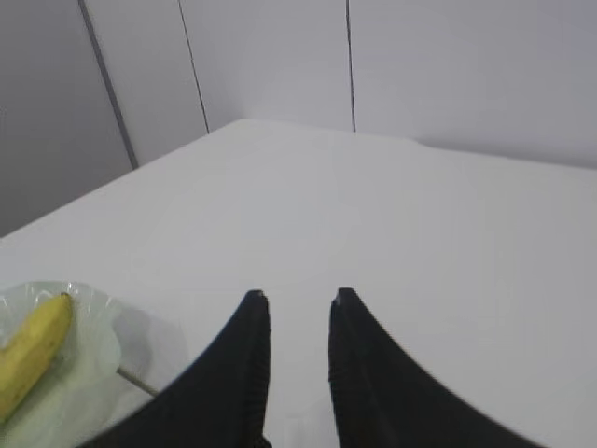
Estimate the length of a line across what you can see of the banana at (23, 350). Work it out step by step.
True size ~ 4.1 cm
Edges: (10, 340), (46, 368)
Size in the image = sqrt((46 - 10)**2 + (368 - 340)**2) = 46 px
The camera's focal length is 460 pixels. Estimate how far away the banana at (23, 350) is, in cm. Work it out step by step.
Distance = focal length * true size / size in the image = 460 * 4.1 / 46 = 41.0 cm
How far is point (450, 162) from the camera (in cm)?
74.3
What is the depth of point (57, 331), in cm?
43.8
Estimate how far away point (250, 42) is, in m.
0.97
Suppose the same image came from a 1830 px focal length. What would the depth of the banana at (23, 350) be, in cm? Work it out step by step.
Distance = focal length * true size / size in the image = 1830 * 4.1 / 46 = 163.1 cm
